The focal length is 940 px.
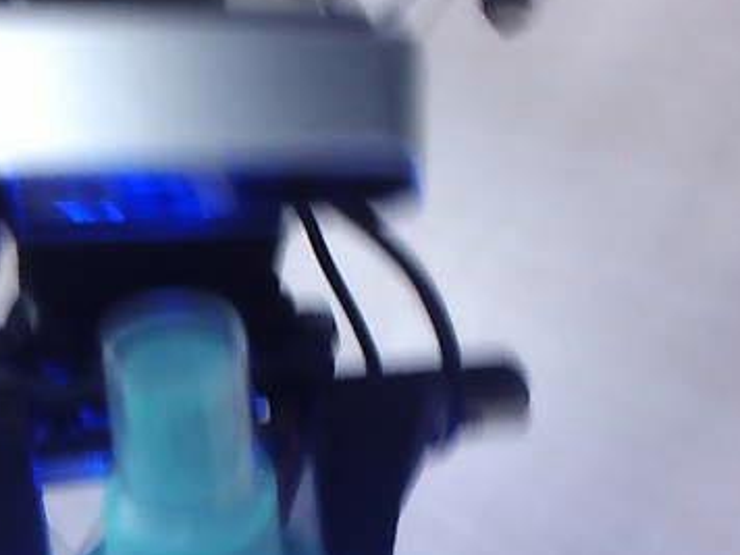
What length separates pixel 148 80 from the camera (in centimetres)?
12.2

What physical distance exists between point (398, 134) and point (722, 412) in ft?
0.702

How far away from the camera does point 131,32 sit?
0.122m

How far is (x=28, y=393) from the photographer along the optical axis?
0.555 feet

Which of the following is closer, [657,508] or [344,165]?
[344,165]

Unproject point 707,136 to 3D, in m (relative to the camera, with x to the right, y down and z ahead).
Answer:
(0.125, -0.052, 0.362)

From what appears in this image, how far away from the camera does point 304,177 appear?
0.134 metres

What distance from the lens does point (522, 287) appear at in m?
0.373

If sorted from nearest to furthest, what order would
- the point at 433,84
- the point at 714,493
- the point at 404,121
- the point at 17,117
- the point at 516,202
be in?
1. the point at 17,117
2. the point at 404,121
3. the point at 714,493
4. the point at 516,202
5. the point at 433,84

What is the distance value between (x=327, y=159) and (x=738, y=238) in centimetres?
24.3

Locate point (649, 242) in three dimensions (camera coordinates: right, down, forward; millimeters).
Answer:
(102, -13, 353)

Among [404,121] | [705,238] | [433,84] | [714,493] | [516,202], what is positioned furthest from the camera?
[433,84]

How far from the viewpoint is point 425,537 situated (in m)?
0.342

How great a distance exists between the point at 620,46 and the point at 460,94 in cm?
7.3

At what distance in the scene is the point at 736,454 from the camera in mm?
301

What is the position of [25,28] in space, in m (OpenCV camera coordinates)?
(-0.043, -0.031, 0.117)

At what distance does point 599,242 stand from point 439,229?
7.3 cm

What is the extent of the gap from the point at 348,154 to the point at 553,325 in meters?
0.239

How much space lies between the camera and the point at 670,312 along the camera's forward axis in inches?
13.21

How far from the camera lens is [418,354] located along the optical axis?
0.385 meters

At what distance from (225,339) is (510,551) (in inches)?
8.71

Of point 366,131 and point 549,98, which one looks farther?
point 549,98

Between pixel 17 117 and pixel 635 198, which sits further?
pixel 635 198
